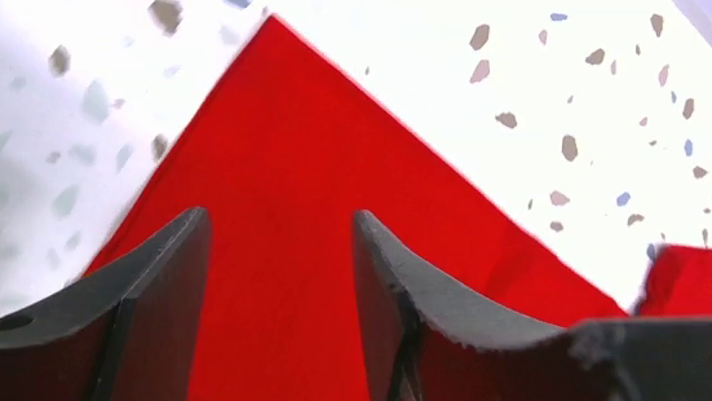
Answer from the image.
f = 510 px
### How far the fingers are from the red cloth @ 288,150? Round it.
Roughly 0.15 m

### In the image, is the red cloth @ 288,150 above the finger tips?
Yes

